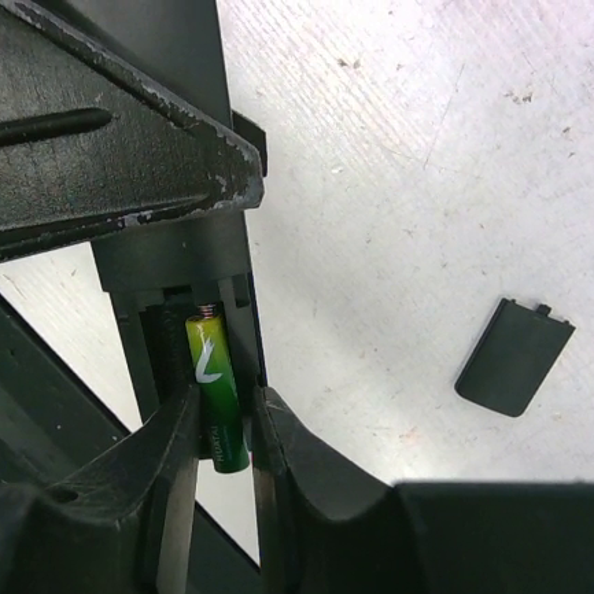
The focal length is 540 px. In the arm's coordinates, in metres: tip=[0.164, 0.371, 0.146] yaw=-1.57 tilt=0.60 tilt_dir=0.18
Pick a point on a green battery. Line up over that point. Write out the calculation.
Green battery: pixel (207, 343)
Spot straight below the gripper: (223, 395)
Offset right in the image ≈ -0.004 m
Offset up in the image ≈ 0.017 m
Image right, in the arm's axes = (cos(yaw), sin(yaw)) = (cos(-1.57), sin(-1.57)) = (0.001, -1.000)
Image up, in the arm's axes = (-sin(yaw), cos(yaw)) = (1.000, 0.001)
Move = offset right × image right + offset up × image up = -0.004 × (0.001, -1.000) + 0.017 × (1.000, 0.001) = (0.017, 0.004) m
Goal = tip + move = (0.164, 0.371) + (0.017, 0.004) = (0.181, 0.375) m
Length of the move = √(0.017² + 0.004²) = 0.017 m
Lined up already (within 0.02 m)? 0.017 < 0.02, so yes
